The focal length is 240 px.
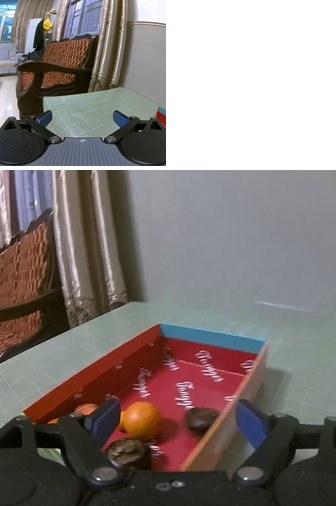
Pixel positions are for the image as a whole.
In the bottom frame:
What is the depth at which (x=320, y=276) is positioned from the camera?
396mm

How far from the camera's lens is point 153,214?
0.612 m

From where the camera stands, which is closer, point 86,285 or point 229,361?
point 229,361

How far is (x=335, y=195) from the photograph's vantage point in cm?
31.3

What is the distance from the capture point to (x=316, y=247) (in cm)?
38.1

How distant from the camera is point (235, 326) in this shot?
455 mm

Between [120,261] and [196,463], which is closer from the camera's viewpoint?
[196,463]

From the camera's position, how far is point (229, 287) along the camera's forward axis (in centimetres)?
54.8

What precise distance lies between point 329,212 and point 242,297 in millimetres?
274

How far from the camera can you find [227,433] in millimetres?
190

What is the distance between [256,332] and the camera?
420mm

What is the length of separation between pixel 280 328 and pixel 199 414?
11.18 inches

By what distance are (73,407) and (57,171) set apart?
71.6 cm

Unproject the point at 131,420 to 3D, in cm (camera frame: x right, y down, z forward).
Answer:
(-3.4, 7.5, 21.4)

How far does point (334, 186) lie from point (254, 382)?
1.286 feet

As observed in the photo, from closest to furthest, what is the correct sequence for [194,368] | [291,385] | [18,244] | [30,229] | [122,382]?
[291,385], [122,382], [194,368], [30,229], [18,244]

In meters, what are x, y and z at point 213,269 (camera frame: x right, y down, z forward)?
(0.105, -0.163, 0.559)

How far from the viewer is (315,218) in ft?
1.183

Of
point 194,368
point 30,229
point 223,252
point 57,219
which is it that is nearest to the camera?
point 194,368

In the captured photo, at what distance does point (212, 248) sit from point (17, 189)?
1.847 m

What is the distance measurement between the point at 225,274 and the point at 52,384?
0.425 meters

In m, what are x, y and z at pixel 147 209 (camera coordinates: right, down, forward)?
(-0.058, -0.357, 0.617)

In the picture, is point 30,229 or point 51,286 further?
point 30,229
